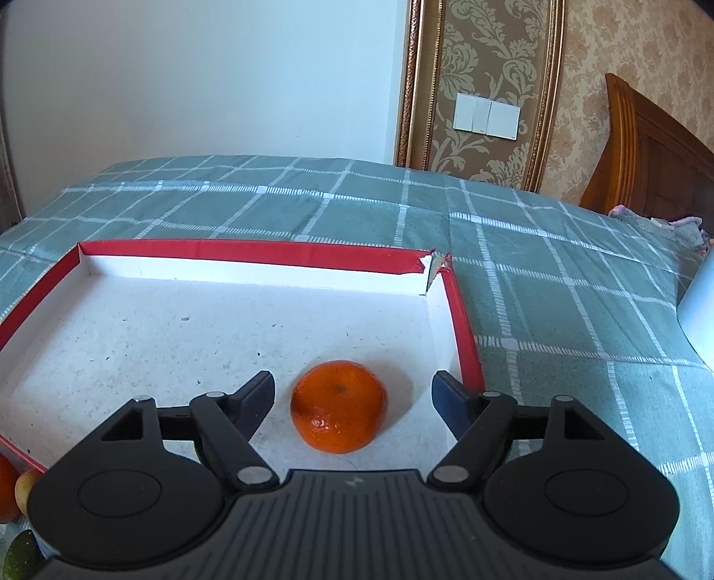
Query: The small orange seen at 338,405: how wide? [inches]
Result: 1.6in
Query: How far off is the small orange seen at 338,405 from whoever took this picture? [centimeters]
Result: 13.5cm
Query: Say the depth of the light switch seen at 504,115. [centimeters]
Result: 65.3cm
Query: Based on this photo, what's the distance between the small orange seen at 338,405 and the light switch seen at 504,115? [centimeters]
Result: 79.4cm
